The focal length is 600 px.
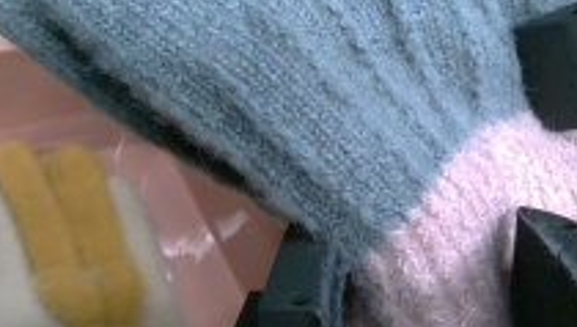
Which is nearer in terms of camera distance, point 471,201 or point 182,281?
point 471,201

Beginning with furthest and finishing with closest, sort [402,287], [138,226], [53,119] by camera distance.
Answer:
[53,119] > [138,226] > [402,287]

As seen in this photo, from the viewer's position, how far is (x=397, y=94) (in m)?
0.109

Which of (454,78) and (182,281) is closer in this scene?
(454,78)

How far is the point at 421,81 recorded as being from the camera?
11.0 cm

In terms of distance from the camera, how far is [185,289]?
280mm

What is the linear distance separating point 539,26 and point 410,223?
4.6 centimetres

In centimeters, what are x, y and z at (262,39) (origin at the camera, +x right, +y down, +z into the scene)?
(-0.4, -2.0, 10.1)

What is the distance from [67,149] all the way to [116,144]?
0.132 ft

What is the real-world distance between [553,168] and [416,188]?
0.108 ft

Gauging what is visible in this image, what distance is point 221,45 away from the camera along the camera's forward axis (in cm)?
9.9

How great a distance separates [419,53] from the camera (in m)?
0.109

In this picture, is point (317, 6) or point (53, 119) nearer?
point (317, 6)

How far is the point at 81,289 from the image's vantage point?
0.226 meters

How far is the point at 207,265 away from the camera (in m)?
0.290

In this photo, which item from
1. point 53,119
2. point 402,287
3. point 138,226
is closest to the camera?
point 402,287

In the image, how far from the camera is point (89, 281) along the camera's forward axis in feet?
0.756

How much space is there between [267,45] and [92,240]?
17.5cm

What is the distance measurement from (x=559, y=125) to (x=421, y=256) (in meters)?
0.042

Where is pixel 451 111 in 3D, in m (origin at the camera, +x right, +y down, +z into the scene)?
(0.031, -0.010, 0.112)

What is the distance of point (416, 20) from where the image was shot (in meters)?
0.110

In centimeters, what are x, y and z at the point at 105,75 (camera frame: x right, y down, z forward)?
(-3.0, -1.4, 10.8)

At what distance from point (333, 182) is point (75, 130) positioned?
0.231m
